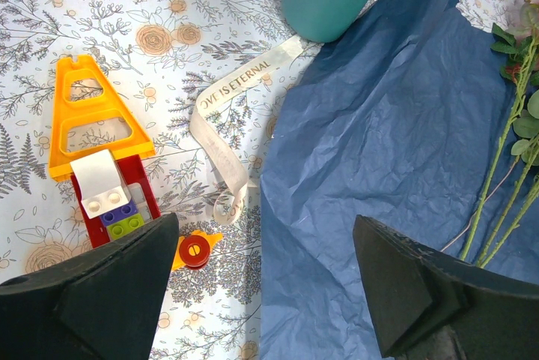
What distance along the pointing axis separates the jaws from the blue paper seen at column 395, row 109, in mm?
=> 256 mm.
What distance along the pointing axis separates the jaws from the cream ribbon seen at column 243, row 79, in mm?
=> 265 mm.
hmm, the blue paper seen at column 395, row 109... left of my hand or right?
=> Right.
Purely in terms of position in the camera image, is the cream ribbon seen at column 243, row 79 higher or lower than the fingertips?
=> Higher.
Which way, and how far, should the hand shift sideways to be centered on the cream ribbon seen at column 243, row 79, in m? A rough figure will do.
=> Left: 0.03 m.
